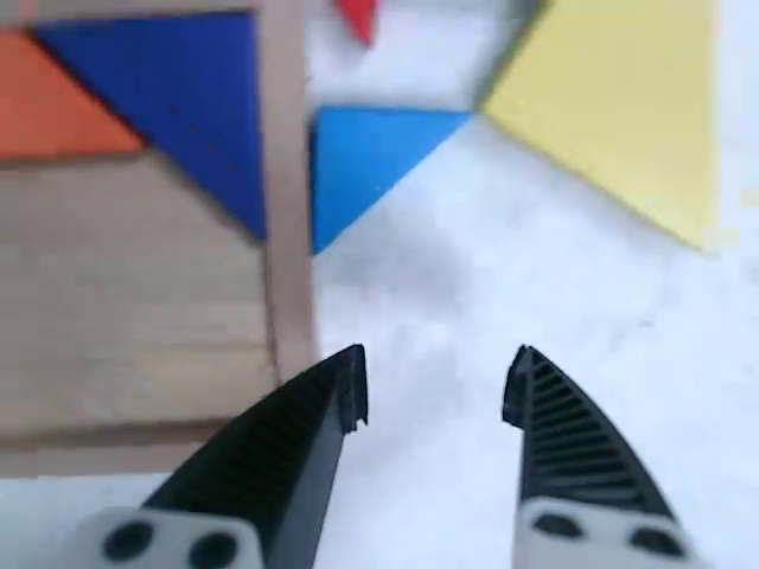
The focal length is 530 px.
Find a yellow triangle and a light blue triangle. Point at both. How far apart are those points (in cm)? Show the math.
Yellow triangle: pixel (629, 107), depth ≈ 11.9 cm
Light blue triangle: pixel (362, 154), depth ≈ 12.4 cm
Gap in the image plane ≈ 6.0 cm
Depth gap = 12.4 - 11.9 = 0.5 cm
Distance = √(gap in the image plane² + depth gap²) = √(6.0² + 0.5²) = 6.0 cm
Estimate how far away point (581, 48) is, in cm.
11.5
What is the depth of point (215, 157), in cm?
12.5
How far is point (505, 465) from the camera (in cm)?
16.0
